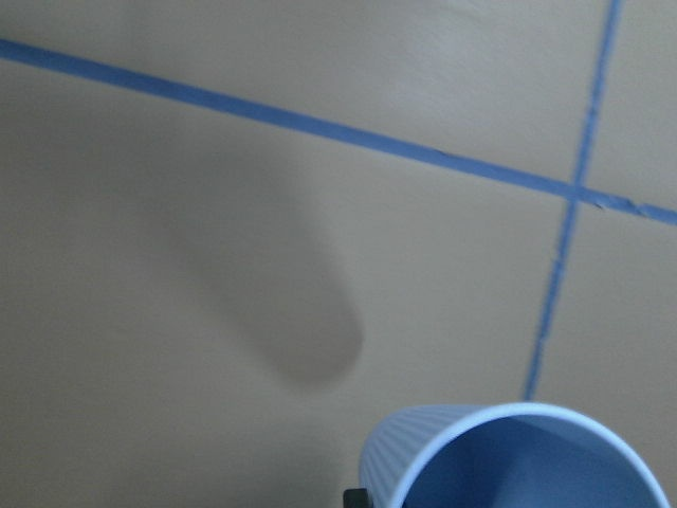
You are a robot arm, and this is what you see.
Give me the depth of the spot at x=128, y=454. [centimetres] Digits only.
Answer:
26.4
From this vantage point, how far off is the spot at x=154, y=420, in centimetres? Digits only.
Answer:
26.6
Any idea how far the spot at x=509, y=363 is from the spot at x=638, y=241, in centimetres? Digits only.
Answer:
12.7
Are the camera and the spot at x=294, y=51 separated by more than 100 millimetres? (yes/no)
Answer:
Yes.
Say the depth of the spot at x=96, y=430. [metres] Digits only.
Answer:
0.259
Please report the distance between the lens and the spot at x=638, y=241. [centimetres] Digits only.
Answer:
33.9
